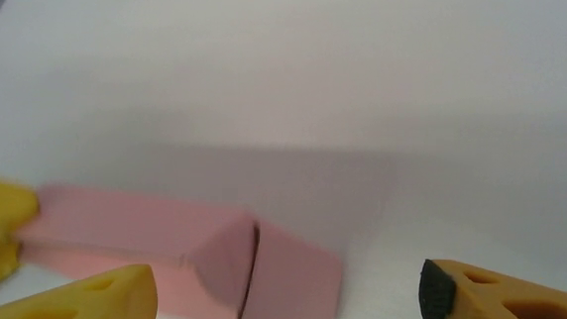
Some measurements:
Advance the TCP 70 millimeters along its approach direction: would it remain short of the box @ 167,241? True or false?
false
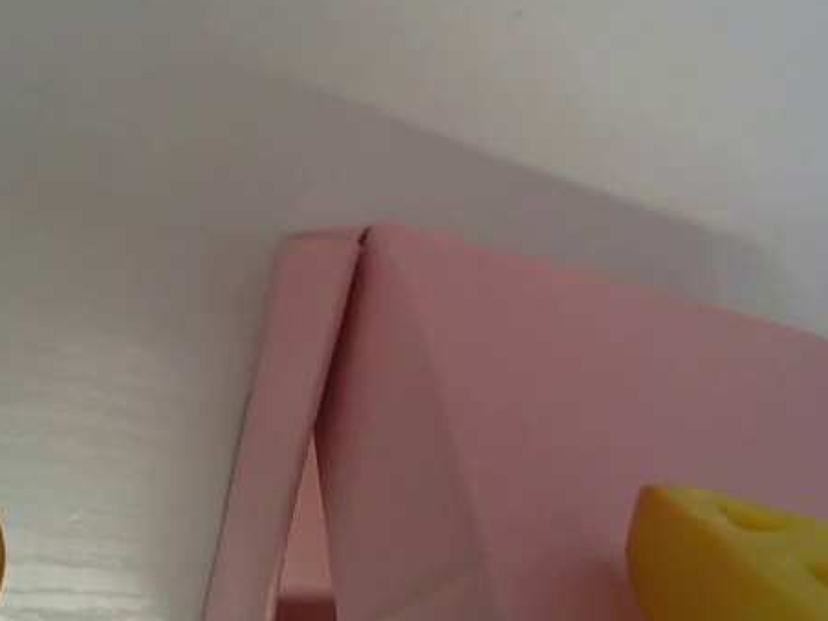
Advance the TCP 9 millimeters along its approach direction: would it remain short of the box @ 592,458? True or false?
true
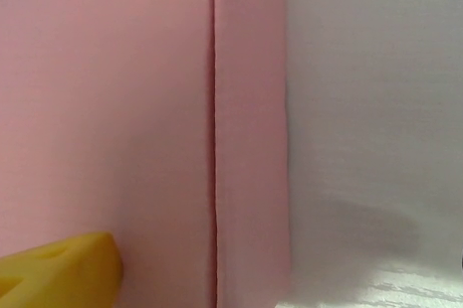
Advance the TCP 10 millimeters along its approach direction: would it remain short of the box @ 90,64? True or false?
true
